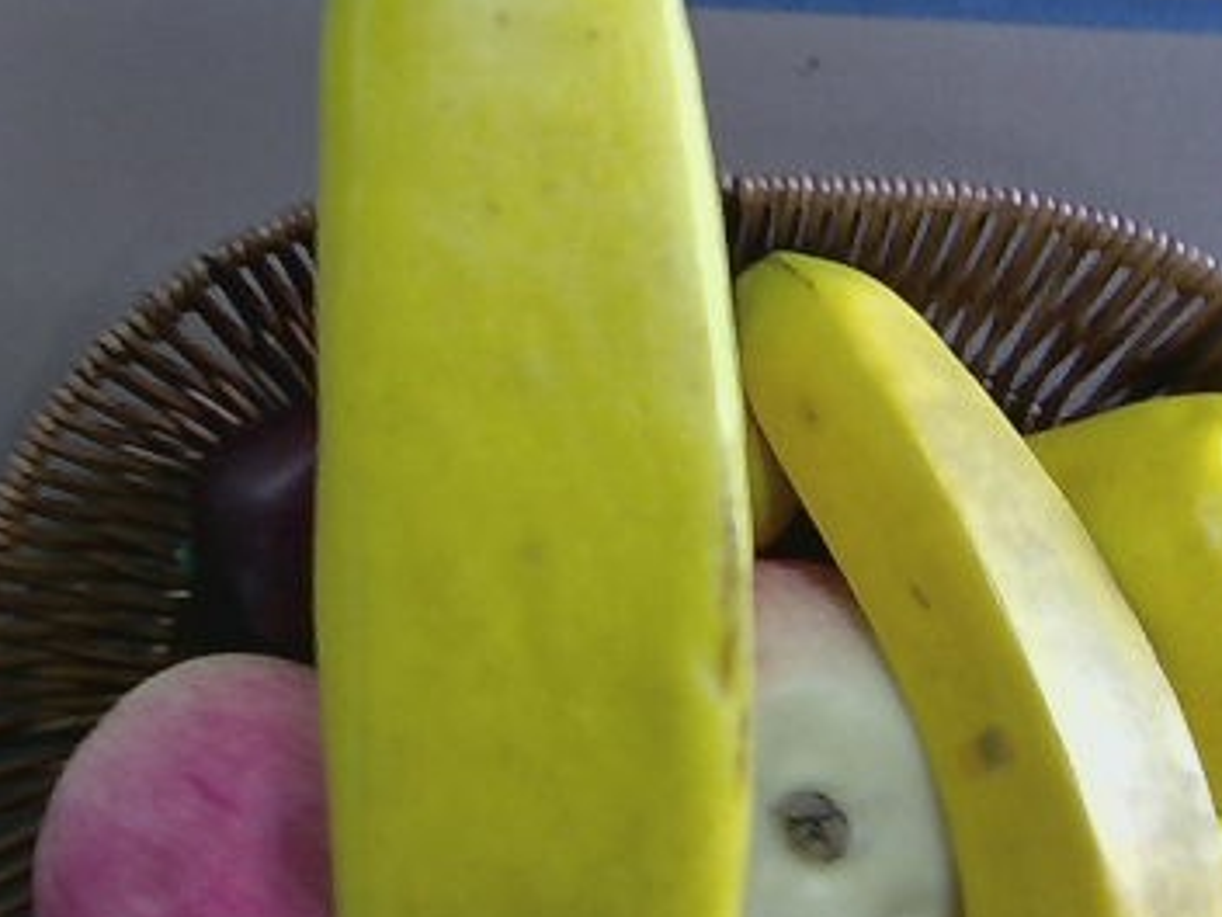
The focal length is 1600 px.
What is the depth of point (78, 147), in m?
0.378
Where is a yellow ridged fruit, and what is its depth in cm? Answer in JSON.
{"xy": [532, 602], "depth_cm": 12.6}
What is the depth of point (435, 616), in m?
0.128
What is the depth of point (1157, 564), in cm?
28.5
